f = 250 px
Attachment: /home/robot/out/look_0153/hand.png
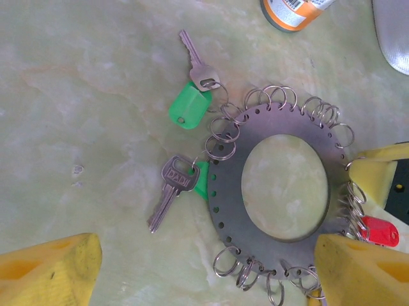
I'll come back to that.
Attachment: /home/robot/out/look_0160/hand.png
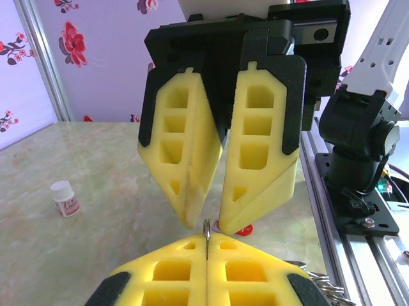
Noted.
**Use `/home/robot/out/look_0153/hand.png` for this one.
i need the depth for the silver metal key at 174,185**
17.3 cm

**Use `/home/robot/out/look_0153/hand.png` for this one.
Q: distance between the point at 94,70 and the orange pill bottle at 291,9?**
16.2 cm

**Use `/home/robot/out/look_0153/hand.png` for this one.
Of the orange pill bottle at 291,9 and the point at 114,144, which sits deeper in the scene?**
the orange pill bottle at 291,9

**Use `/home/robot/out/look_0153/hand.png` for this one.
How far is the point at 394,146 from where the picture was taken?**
21.6 cm

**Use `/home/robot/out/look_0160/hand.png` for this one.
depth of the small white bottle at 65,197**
36.9 cm

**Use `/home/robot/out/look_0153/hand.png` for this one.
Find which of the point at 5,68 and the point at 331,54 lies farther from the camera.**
the point at 331,54

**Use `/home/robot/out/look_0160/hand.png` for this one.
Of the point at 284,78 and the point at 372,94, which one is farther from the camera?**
the point at 372,94

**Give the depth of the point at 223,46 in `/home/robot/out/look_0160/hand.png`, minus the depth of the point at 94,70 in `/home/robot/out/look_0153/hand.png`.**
-5.3 cm

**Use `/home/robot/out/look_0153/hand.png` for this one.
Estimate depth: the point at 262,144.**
20.4 cm

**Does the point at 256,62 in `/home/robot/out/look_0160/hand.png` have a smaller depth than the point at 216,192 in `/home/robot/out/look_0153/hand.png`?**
yes

